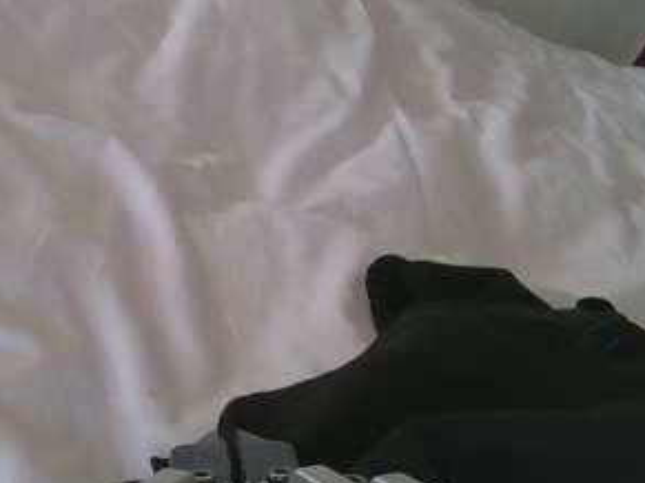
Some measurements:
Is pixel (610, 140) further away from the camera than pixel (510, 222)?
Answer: Yep.
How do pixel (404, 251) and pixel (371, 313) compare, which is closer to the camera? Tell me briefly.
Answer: Pixel (371, 313), I think.
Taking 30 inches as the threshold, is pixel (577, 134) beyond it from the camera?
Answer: Yep.
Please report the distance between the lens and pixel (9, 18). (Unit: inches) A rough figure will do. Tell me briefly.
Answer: Roughly 23 inches.
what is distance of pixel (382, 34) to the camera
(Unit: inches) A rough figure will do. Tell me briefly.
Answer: 41 inches, roughly.
